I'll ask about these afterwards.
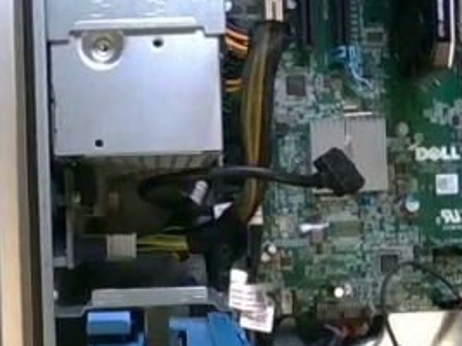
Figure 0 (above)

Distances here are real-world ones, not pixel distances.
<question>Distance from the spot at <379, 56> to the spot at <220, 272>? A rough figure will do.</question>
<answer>It's about 16 cm.</answer>
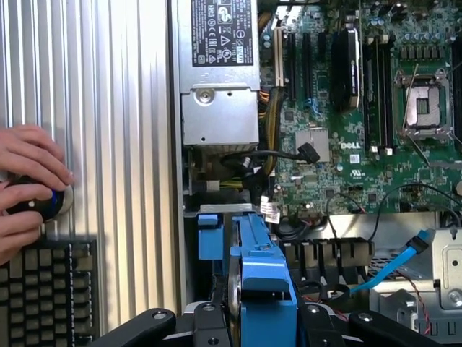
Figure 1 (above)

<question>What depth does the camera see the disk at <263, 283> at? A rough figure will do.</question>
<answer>It's 10 cm away.</answer>
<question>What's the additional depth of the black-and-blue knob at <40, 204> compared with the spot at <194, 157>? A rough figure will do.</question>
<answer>The black-and-blue knob at <40, 204> is farther by 8 cm.</answer>
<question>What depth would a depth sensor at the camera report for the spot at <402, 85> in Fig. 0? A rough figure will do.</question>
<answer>It's about 42 cm away.</answer>
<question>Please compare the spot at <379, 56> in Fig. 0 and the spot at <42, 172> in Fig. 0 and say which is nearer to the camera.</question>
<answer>Looks like the spot at <42, 172> in Fig. 0.</answer>
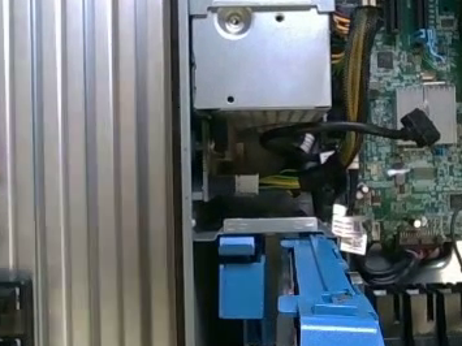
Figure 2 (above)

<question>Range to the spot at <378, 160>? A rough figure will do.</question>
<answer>Maybe 37 cm.</answer>
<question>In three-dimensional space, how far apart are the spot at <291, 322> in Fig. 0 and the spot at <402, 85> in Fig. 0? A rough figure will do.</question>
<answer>~16 cm</answer>
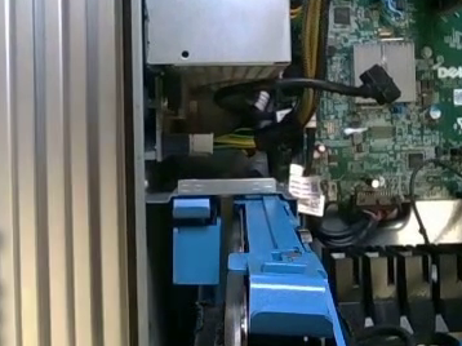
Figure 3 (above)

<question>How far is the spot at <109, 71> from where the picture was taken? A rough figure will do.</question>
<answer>The depth is 38 cm.</answer>
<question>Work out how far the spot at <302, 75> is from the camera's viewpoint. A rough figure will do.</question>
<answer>It's roughly 29 cm from the lens.</answer>
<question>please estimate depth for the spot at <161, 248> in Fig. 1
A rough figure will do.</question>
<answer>Maybe 40 cm.</answer>
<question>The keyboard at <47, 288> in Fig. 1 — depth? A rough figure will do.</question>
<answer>Looks like 36 cm.</answer>
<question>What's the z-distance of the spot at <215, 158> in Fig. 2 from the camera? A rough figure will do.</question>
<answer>Looks like 27 cm.</answer>
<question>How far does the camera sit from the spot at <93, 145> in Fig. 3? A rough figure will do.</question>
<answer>Approximately 39 cm.</answer>
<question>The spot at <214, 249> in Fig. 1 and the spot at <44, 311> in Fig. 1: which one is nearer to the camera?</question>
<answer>Should be the spot at <214, 249> in Fig. 1.</answer>
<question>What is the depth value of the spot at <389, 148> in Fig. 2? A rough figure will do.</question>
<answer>About 37 cm.</answer>
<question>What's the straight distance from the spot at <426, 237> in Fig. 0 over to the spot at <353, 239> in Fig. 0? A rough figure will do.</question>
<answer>My estimate is 4 cm.</answer>
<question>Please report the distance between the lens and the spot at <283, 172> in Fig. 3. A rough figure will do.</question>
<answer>33 cm.</answer>
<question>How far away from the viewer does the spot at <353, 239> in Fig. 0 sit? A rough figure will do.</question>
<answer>Close to 41 cm.</answer>
